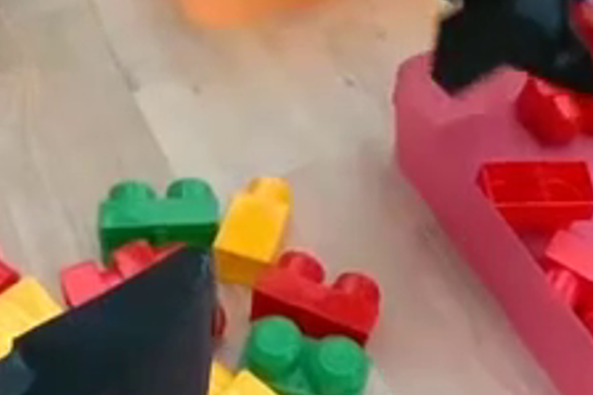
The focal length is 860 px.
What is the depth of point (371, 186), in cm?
52.1
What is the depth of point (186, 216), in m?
0.455
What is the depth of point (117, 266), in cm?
44.2
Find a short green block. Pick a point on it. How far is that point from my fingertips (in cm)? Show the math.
Where the fingertips would meet: at (423, 276), depth: about 10.9 cm
Short green block: at (173, 218), depth: about 45.3 cm
Ahead = object depth - fingertip depth = 45.3 - 10.9 = 34.4 cm
Right of the fingertips: about -9.9 cm
Down from the fingertips: about 2.8 cm
Straight-line distance = sqrt(ahead^2 + right^2 + down^2) = sqrt(34.4^2 + (-9.9)^2 + 2.8^2) = 35.9 cm
